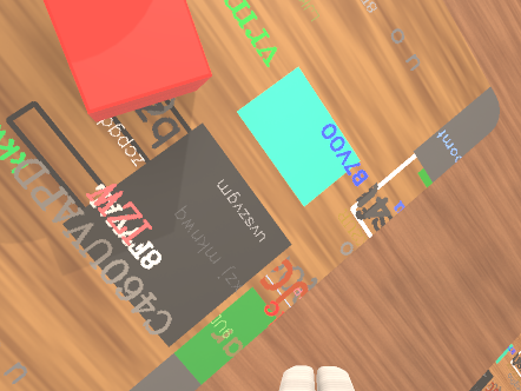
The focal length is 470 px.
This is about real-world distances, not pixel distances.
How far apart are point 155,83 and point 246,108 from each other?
0.059 meters

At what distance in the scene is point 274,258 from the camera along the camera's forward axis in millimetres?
216

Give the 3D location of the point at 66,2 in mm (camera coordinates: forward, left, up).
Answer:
(146, 60, 59)

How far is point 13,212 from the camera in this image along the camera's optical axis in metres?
0.186

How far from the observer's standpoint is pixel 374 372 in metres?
0.236

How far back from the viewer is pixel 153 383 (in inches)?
8.12

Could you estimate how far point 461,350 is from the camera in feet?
0.816

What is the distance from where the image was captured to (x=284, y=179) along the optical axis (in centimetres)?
21.4

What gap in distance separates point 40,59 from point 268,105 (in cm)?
9.2

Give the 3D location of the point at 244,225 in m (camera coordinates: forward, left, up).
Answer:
(0.211, 0.007, -0.013)

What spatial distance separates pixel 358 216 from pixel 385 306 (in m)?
0.048

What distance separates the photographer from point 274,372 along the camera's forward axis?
0.221 m

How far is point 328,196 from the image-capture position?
22.1cm

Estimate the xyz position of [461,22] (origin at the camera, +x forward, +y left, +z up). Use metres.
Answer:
(0.233, -0.102, 0.088)

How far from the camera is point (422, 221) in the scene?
0.775 feet
